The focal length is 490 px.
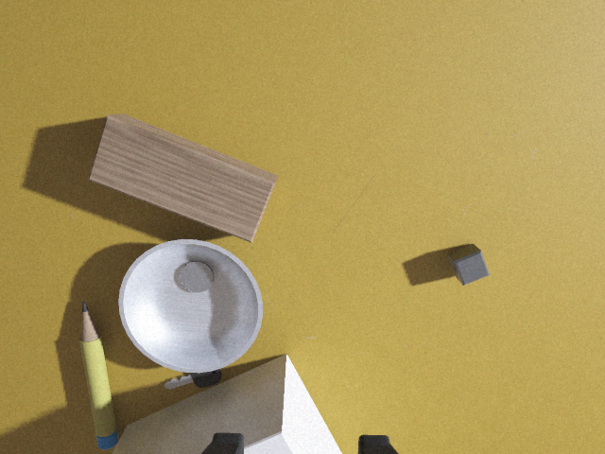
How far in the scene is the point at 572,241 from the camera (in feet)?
1.09

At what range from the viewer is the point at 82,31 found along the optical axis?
0.978 feet

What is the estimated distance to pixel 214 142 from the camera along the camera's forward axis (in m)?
0.32

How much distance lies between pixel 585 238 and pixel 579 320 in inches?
2.34

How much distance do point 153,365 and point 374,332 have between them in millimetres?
160

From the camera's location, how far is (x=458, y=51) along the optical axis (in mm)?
301

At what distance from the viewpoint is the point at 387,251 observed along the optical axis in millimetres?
333

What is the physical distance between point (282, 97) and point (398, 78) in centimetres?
7.3

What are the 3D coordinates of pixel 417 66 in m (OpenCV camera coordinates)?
(0.071, -0.099, 0.303)

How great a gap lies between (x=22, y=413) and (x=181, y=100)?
0.852 ft

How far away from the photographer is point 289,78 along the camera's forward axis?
30.5 cm

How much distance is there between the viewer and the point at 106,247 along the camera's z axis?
1.090 ft

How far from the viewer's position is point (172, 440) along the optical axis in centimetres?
31.5

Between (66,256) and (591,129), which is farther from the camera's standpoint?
(66,256)

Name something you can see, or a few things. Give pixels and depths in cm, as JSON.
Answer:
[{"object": "block", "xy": [181, 176], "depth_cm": 29.0}, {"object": "bowl", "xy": [188, 315], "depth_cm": 34.0}, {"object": "marker", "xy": [97, 382], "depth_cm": 34.3}, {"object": "key", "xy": [196, 378], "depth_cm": 35.3}, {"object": "coin", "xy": [197, 276], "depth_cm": 33.0}]

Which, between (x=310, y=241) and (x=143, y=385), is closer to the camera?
(x=310, y=241)

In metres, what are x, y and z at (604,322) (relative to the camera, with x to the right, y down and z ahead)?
(0.212, 0.067, 0.346)
